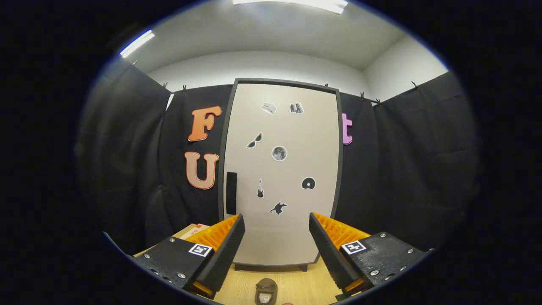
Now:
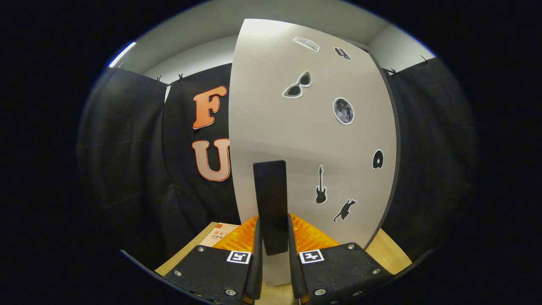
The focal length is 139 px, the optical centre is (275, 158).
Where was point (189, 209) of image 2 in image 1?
[172, 208]
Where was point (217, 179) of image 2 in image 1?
[202, 187]
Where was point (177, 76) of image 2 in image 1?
[181, 87]
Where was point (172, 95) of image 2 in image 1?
[174, 104]
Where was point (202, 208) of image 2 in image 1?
[184, 211]
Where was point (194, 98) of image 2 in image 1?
[193, 112]
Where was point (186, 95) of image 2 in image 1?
[186, 108]
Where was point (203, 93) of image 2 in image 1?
[201, 109]
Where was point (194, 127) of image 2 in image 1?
[189, 139]
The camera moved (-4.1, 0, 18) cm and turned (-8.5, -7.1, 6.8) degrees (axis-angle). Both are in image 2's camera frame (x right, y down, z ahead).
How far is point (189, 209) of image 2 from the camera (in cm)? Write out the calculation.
In image 1: (172, 208)
Lens distortion: too large to triangulate
Depth by eye ~ 80.5 cm
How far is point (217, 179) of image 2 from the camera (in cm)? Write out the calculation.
In image 1: (202, 187)
Lens distortion: too large to triangulate
Depth by eye ~ 79.1 cm
